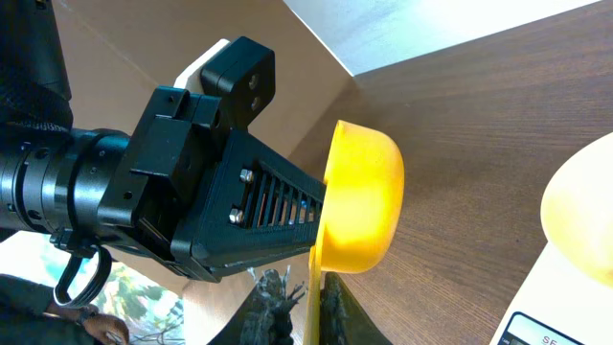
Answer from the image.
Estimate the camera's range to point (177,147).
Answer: 11.9 cm
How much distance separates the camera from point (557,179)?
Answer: 20.5 cm
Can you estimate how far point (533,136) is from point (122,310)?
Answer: 245.2 cm
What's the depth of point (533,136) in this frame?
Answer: 34.6 cm
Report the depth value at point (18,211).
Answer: 13.6 cm
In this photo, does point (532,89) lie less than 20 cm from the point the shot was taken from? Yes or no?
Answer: No
